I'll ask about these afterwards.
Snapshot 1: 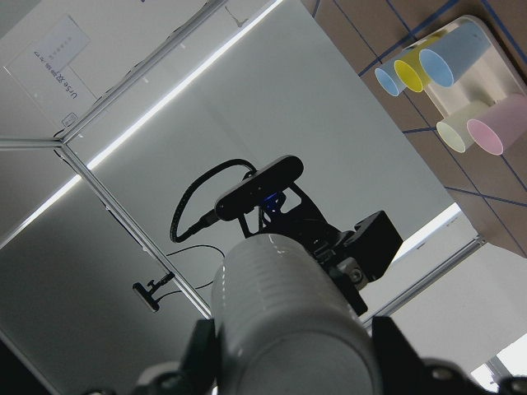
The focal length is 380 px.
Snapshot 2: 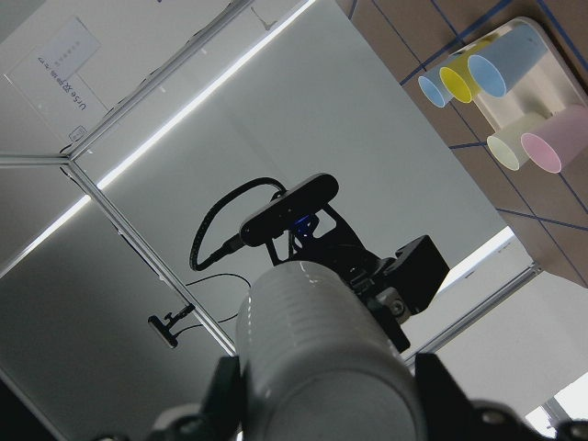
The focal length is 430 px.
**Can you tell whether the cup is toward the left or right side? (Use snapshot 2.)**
right

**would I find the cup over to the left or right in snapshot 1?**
right

